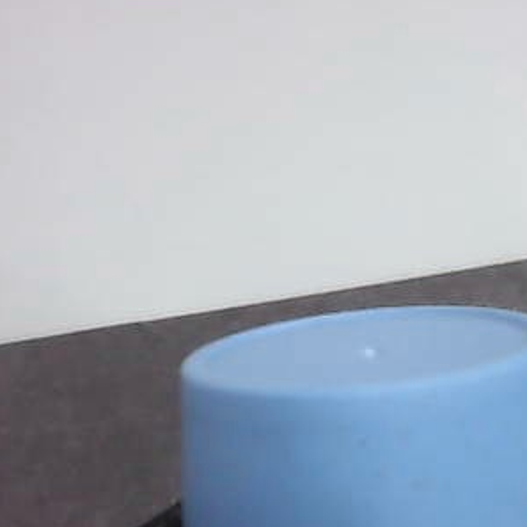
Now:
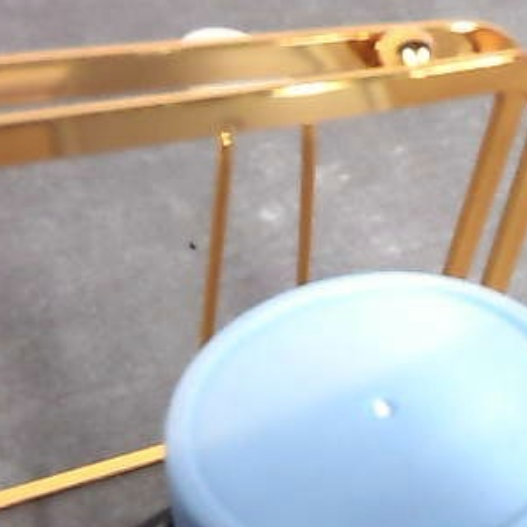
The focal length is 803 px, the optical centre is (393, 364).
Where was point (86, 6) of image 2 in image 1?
[120, 382]
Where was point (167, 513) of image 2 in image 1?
on the gripper
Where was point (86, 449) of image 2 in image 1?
out of view
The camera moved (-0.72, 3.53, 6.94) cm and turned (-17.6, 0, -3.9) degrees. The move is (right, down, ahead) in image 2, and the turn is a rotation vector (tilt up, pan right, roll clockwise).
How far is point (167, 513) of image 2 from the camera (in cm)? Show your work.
Match in image 1: it moves with the camera, so can't triangulate
Depth ≈ 12.5 cm
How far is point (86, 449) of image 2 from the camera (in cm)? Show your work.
Match in image 1: out of view, so can't triangulate
Depth ≈ 26.8 cm
